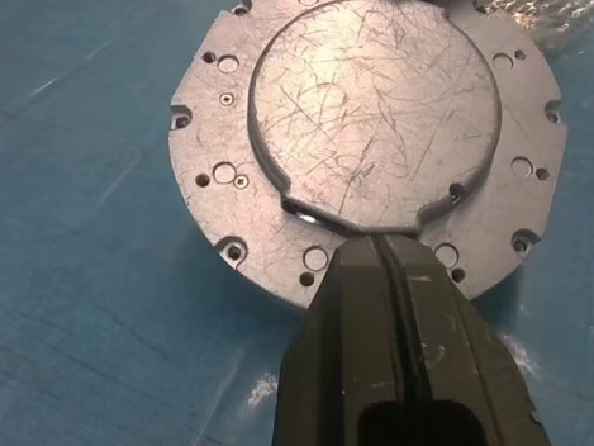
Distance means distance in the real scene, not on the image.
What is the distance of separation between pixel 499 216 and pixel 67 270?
0.395ft

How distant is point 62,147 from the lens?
0.609 feet

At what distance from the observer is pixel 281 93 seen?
0.373 feet

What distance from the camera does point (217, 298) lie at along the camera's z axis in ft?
0.447

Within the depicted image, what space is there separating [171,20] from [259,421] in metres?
0.195

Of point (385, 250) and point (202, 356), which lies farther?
point (202, 356)

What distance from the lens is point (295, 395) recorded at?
0.061 m

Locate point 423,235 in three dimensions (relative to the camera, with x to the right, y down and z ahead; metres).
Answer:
(0.027, 0.003, 0.106)

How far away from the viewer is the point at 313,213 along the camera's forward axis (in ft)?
0.343

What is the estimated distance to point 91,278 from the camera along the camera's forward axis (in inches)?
5.74

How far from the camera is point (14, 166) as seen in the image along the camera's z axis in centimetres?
18.2

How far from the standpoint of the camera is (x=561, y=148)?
0.114 m

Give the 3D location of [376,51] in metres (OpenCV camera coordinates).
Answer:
(0.019, -0.042, 0.118)

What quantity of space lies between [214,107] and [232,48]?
0.056 feet

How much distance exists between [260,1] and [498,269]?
89 mm

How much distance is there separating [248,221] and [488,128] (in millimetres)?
58

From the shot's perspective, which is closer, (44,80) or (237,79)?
(237,79)

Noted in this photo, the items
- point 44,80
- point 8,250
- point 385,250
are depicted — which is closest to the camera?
point 385,250

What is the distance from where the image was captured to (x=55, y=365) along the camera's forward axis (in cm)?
13.0

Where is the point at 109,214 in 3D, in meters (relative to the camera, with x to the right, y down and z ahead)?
(-0.060, -0.003, 0.161)

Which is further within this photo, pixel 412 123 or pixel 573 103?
pixel 573 103

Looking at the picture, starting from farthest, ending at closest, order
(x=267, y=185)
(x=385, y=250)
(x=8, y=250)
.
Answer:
(x=8, y=250) → (x=267, y=185) → (x=385, y=250)

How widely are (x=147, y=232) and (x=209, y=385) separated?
55 millimetres
